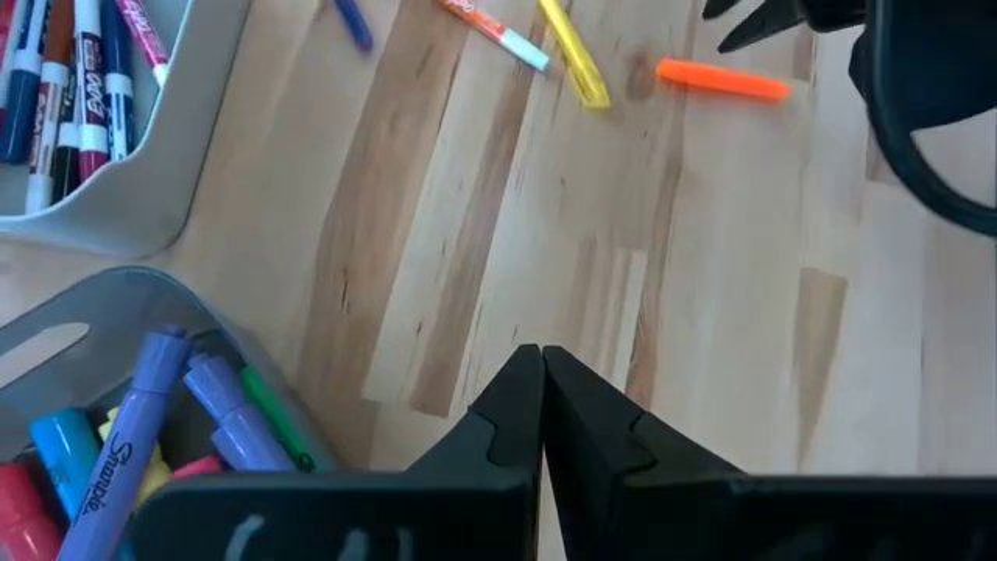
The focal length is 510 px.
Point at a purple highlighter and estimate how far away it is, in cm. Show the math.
Pixel: (246, 444)
Opposite edges: (213, 433), (254, 406)
Size in the image = √((254 − 213)² + (433 − 406)²) = 49 px
Actual size ≈ 2.0 cm
Distance from the camera = focal length × actual size / size in the image = 510 × 2.0 / 49 = 20.8 cm
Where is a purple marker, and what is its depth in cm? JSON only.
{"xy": [126, 452], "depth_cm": 20.0}
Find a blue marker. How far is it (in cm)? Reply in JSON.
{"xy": [25, 72], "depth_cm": 24.6}
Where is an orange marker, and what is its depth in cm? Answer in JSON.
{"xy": [697, 75], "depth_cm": 30.8}
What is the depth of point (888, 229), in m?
0.312
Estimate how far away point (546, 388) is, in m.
0.086
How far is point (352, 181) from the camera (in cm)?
27.1
